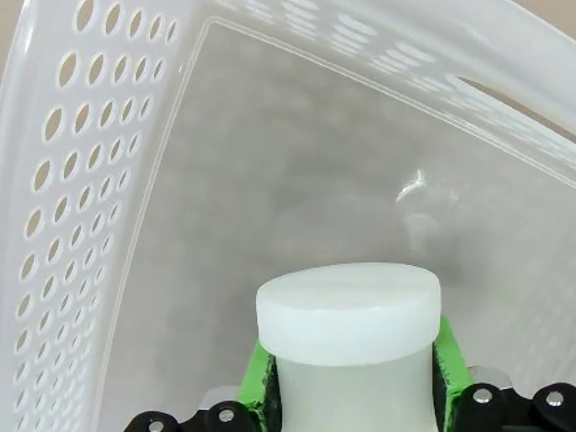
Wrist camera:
[INFO] distance to the spot at (140, 95) minus distance to the spot at (489, 51): 0.059 metres
[INFO] real distance the spot at (227, 152) to the flask @ (348, 313): 0.071 metres
[INFO] camera range to the flask @ (348, 313): 0.113 metres
[INFO] the spot at (370, 154) distance to camera: 0.152 metres
